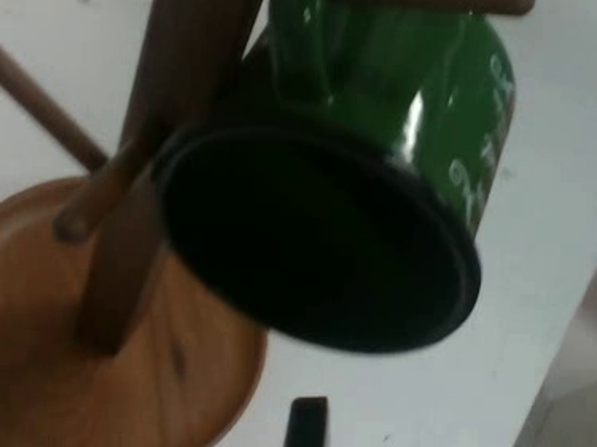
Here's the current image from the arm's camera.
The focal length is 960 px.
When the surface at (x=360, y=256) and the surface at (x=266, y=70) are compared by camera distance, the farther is the surface at (x=360, y=256).
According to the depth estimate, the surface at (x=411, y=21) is 24.3 centimetres from the camera.
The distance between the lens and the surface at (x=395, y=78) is 23.1 centimetres.
